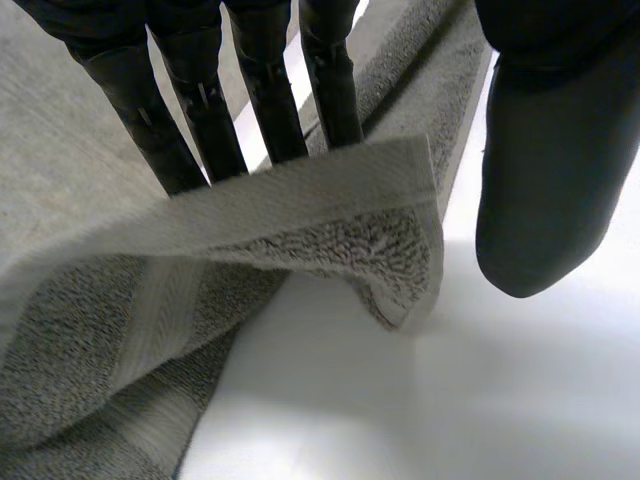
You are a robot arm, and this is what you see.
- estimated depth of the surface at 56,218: 581 millimeters
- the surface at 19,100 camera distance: 559 millimeters
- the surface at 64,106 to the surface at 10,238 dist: 213 millimeters
